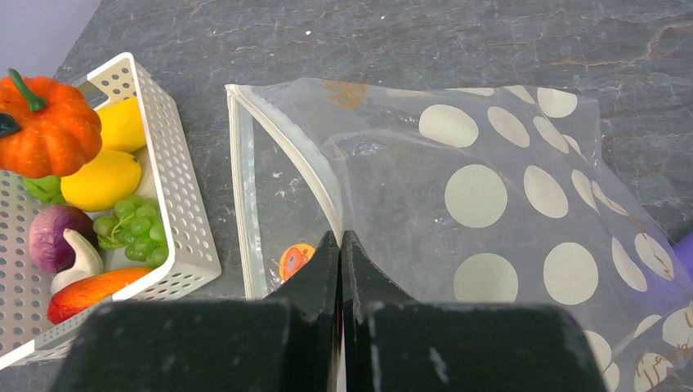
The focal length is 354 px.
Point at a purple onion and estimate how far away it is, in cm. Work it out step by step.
Pixel: (53, 237)
Endpoints: (39, 213), (75, 255)
Span in pixels = √((75 - 39)² + (255 - 213)²) = 55 px
Physical span ≈ 5.7 cm
Depth = focal length × physical span / span in pixels = 354 × 5.7 / 55 = 36.7 cm
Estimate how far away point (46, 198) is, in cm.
42.0
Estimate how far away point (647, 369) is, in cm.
22.7
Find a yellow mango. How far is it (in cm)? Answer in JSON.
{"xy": [102, 180], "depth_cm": 38.8}
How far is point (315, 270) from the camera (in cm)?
9.8
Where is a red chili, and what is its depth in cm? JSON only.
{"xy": [90, 294], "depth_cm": 32.2}
